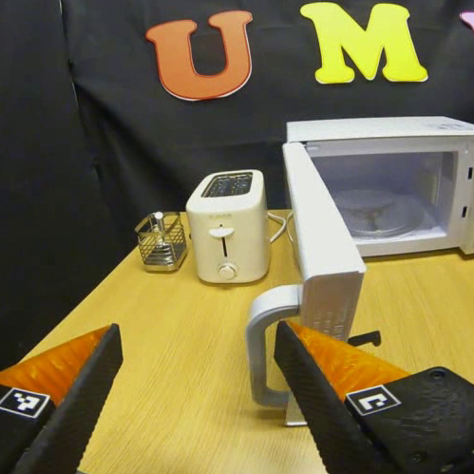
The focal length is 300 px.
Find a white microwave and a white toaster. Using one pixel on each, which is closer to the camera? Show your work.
White microwave: pixel (411, 171), depth ≈ 55.2 cm
White toaster: pixel (226, 207), depth ≈ 44.9 cm
Compare the depths: 44.9 < 55.2
Closer: white toaster
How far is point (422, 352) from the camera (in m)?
0.258
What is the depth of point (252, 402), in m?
0.259
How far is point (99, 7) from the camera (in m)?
0.739
